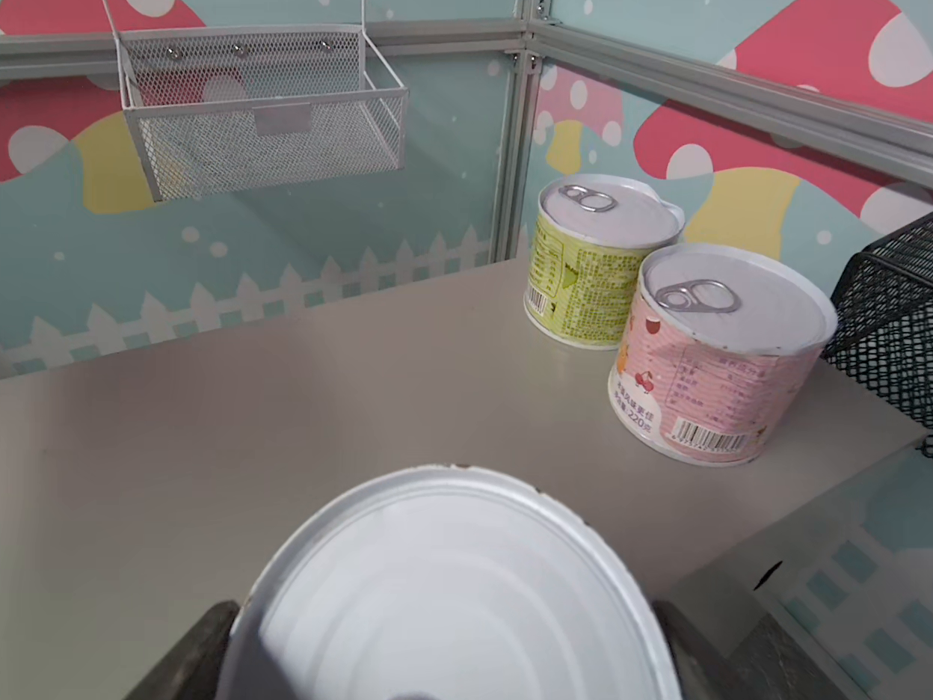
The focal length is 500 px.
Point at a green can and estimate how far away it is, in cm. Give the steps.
Position in the image: (607, 220)
Edges: (544, 332), (629, 179)
Size in pixels = sqrt((629 - 544)**2 + (332 - 179)**2) = 175 px
Real size ~ 9.5 cm
Depth = focal length * real size / size in pixels = 500 * 9.5 / 175 = 27.1 cm
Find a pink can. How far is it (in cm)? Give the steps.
Position in the image: (732, 323)
Edges: (690, 462), (751, 252)
Size in pixels = sqrt((751 - 690)**2 + (462 - 252)**2) = 219 px
Real size ~ 9.3 cm
Depth = focal length * real size / size in pixels = 500 * 9.3 / 219 = 21.2 cm
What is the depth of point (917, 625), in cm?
44.3
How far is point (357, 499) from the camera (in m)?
0.095
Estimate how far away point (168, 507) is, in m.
0.196
